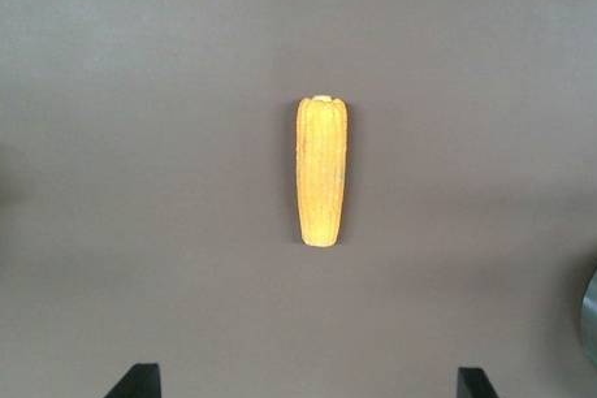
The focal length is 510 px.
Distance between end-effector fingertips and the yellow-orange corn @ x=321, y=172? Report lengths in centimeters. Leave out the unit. 35.0
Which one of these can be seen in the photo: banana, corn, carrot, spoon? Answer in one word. Corn
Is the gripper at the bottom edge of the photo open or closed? Open
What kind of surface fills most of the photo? A plain grey-brown surface
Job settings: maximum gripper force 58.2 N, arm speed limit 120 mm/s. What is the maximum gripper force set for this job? 58.2 N
